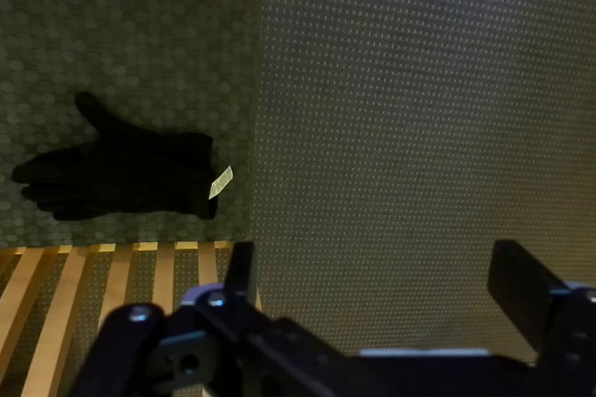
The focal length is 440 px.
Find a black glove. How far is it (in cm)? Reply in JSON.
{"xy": [137, 172], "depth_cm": 57.4}
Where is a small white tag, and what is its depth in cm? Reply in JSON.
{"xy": [219, 184], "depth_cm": 62.9}
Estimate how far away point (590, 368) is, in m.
0.083
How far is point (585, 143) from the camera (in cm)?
164.6
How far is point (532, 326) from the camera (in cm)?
13.3
